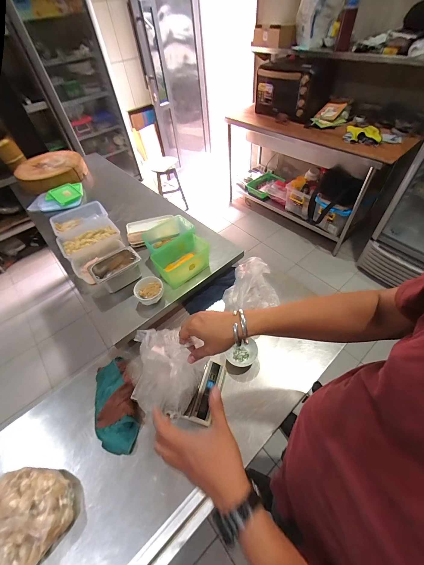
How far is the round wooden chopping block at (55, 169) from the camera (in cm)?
147.2
